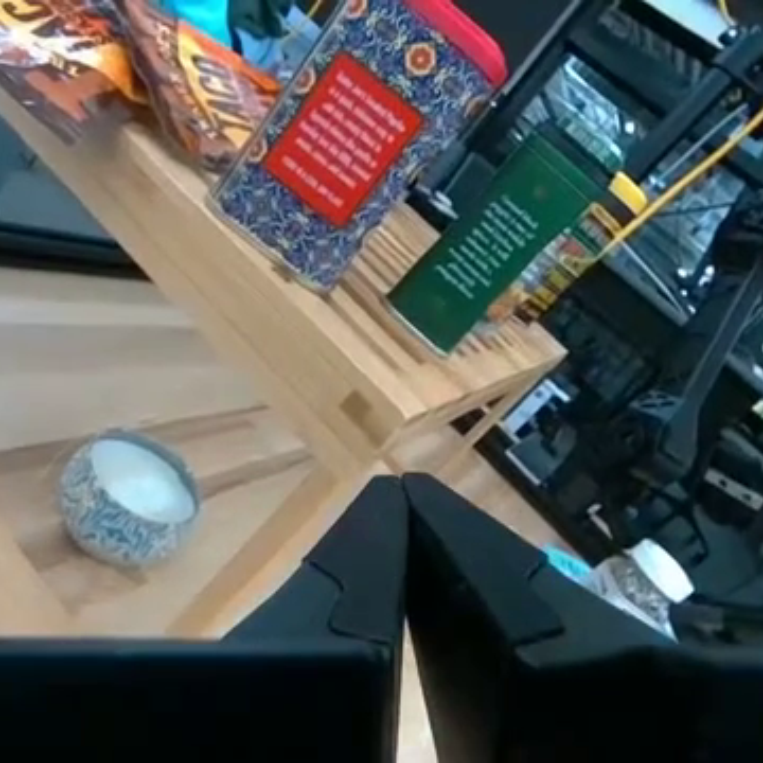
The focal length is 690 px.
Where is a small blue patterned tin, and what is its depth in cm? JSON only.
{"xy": [382, 98], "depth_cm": 18.7}
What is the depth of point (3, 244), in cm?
43.6
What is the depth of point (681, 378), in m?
0.691
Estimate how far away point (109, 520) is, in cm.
29.1
